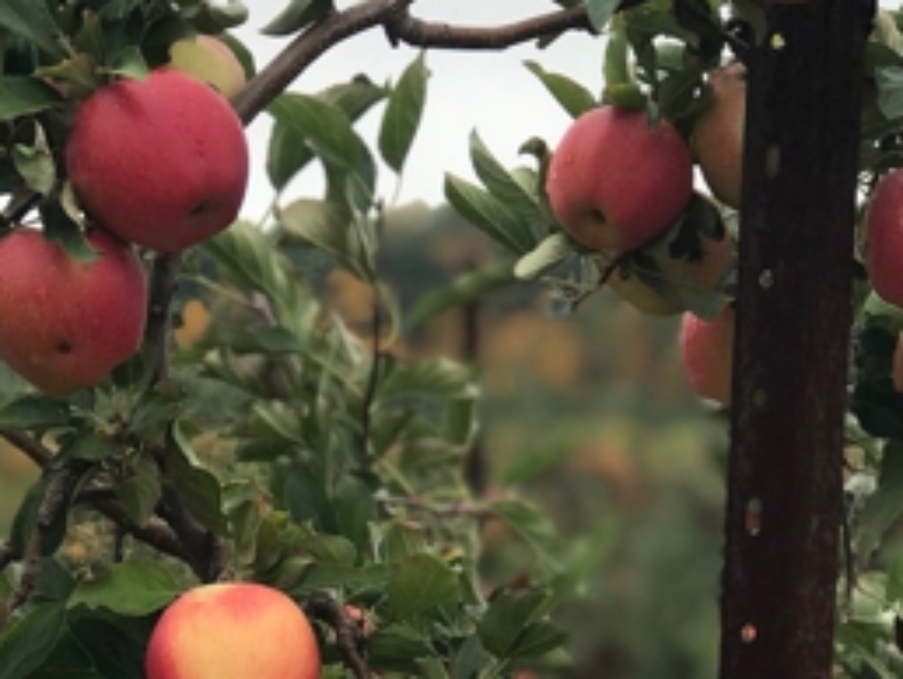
**Question:** Does the ripe apple at [159, 159] have a width larger than 0.11 m? Answer yes or no.
**Answer:** No

**Question:** Distance of the ripe apple at [159, 159] from the lens, in m? Roughly is fine.
**Answer:** Approx. 1.4 m

